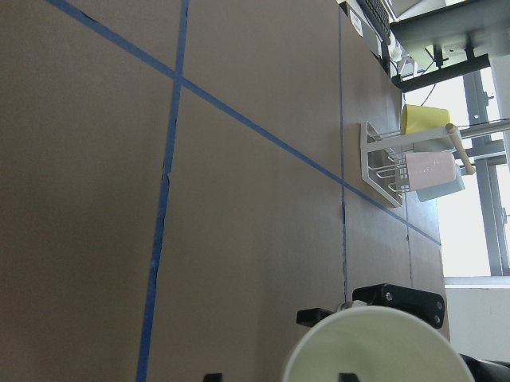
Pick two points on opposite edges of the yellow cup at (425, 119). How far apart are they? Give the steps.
Real size: about 4.7 cm
Opposite edges: (425, 107), (425, 130)
Size in pixels = 130 - 107 = 23 px
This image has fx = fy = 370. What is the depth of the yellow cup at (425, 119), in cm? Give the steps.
Distance = focal length * real size / size in pixels = 370 * 4.7 / 23 = 75.6 cm
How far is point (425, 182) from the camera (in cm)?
72.9
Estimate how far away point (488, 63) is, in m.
1.078
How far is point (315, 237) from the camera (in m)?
0.559
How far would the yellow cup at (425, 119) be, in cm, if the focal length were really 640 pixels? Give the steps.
Distance = focal length * real size / size in pixels = 640 * 4.7 / 23 = 130.8 cm
